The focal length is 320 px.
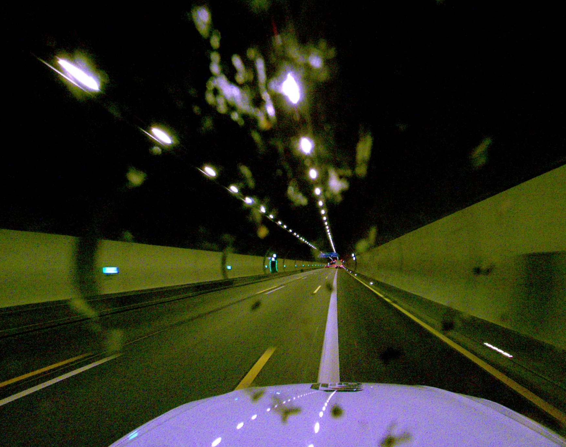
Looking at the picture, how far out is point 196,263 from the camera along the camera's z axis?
30.5 m

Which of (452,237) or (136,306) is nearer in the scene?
(452,237)

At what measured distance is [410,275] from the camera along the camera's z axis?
15326mm

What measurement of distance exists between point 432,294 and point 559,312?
684cm

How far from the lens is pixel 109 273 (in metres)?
19.4

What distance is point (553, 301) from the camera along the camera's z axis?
4.75 metres

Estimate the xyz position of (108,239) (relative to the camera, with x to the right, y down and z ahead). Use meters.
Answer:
(-9.46, 0.99, 19.34)

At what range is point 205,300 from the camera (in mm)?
14520

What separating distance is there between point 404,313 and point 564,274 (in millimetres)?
4851

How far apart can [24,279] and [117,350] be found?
11.6 meters

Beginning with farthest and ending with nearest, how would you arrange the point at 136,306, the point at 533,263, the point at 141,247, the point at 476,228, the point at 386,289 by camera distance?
the point at 141,247, the point at 386,289, the point at 136,306, the point at 476,228, the point at 533,263

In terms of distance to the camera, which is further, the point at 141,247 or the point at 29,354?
the point at 141,247

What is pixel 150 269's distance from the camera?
2344cm

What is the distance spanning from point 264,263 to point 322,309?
154 ft

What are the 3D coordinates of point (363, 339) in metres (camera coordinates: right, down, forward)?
(1.63, 2.28, 5.92)

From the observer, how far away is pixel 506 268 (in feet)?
21.2

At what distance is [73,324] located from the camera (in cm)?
913

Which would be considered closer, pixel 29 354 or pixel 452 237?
pixel 29 354

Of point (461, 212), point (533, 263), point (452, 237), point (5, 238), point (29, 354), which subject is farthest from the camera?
point (5, 238)

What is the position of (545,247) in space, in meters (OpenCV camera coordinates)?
(4.90, 0.40, 5.20)

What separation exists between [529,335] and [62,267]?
61.2 feet

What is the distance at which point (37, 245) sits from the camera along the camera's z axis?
50.5 ft

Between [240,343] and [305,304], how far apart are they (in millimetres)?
5912
